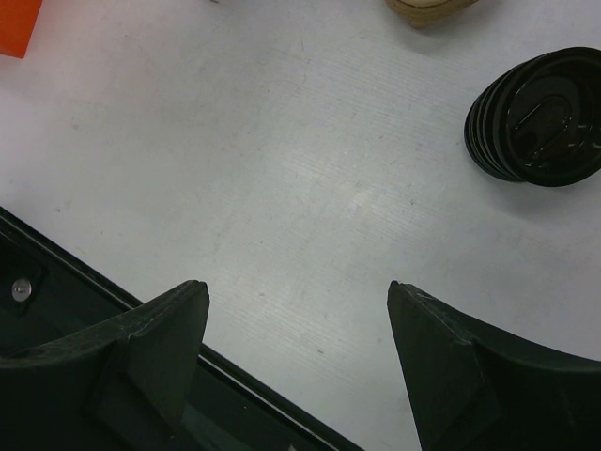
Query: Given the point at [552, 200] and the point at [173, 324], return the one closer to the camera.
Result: point at [173, 324]
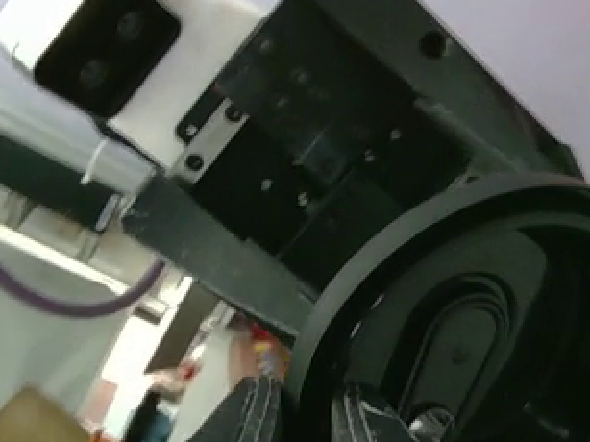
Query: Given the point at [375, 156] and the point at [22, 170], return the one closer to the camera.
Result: point at [375, 156]
